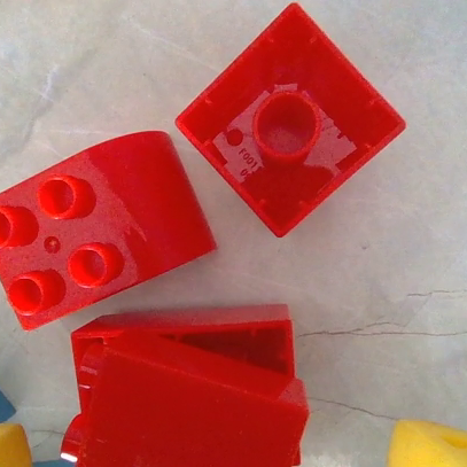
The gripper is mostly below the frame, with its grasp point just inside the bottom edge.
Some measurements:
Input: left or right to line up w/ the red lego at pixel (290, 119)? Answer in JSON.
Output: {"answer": "right"}
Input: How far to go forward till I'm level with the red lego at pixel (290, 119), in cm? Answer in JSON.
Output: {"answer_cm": 3}
